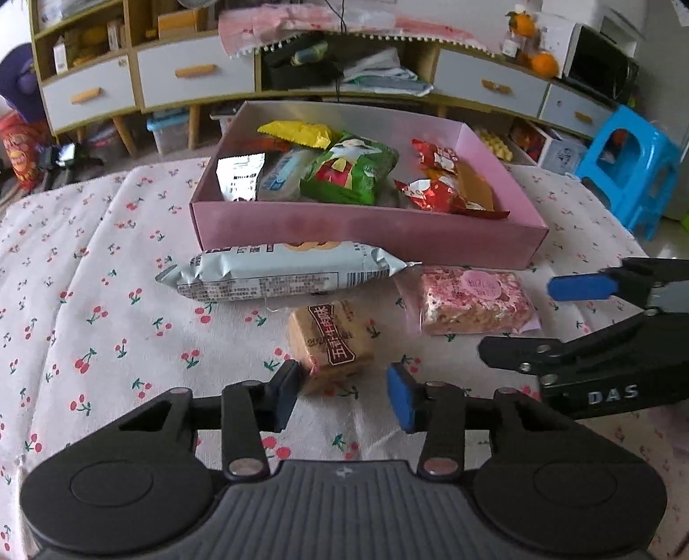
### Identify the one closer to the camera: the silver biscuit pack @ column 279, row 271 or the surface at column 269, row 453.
surface at column 269, row 453

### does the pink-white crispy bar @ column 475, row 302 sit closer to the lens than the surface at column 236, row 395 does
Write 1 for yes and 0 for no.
0

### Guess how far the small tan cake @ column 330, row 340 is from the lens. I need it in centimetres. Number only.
15.1

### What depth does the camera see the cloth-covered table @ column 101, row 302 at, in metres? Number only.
0.177

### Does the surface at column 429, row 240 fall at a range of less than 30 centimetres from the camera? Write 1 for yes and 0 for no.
1

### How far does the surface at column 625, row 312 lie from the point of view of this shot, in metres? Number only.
0.220

